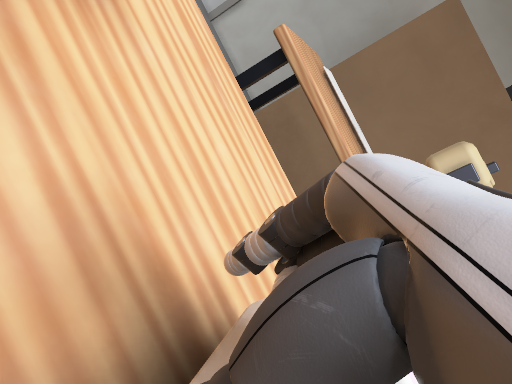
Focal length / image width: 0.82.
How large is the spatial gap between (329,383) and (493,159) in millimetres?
2822

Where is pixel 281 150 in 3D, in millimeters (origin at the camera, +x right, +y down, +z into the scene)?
(174, -283, 2895)

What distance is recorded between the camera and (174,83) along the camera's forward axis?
35.6 cm

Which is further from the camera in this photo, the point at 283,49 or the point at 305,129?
the point at 305,129

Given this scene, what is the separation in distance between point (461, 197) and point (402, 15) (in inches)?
138.48

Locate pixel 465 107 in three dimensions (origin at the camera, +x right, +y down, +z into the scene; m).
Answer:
(1.244, -0.502, 2.520)

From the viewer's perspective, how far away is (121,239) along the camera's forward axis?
21.3cm

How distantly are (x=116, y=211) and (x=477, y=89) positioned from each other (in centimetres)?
271.9

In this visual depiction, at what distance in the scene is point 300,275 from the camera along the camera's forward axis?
0.296 feet

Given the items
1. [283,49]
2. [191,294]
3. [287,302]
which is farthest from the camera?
[283,49]

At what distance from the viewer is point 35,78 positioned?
21.1 centimetres

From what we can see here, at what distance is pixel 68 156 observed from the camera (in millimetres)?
206

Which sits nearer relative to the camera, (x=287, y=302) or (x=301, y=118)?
(x=287, y=302)

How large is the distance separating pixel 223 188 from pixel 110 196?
0.448ft

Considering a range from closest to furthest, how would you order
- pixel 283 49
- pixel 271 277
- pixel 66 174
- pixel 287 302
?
1. pixel 287 302
2. pixel 66 174
3. pixel 271 277
4. pixel 283 49

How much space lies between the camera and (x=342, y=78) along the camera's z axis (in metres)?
2.700

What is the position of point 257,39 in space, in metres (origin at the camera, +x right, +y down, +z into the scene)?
(0.012, -1.264, 3.518)

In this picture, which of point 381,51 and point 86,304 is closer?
point 86,304

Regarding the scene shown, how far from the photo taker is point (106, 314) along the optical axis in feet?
0.600

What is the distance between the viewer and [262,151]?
48.7 centimetres

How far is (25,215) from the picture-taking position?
0.170 metres

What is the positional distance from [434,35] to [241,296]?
265.0 cm

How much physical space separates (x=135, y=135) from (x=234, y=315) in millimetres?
131
